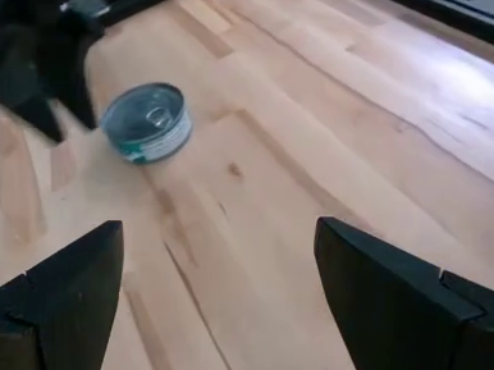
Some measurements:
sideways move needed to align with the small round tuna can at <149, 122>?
My estimate is 4.8 centimetres left.
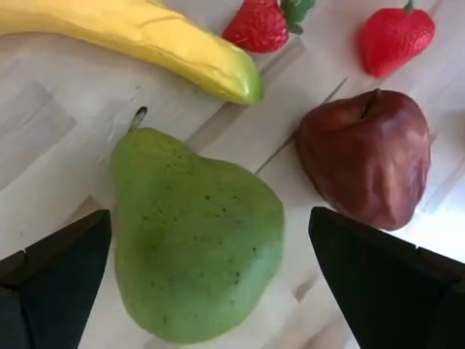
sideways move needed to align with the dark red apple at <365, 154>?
My estimate is 7.3 centimetres right.
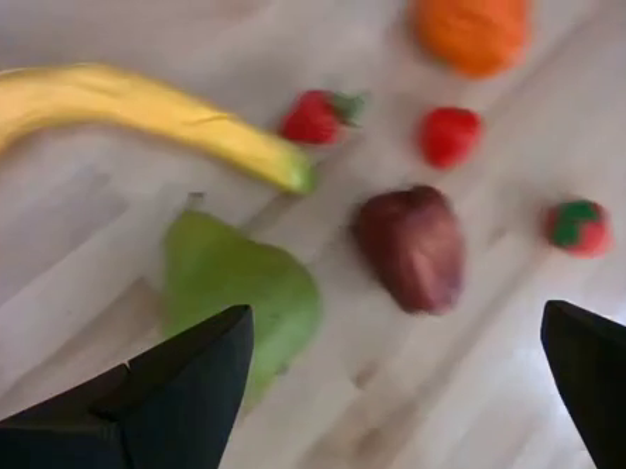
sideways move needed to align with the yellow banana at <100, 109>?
My estimate is 12.9 centimetres left.
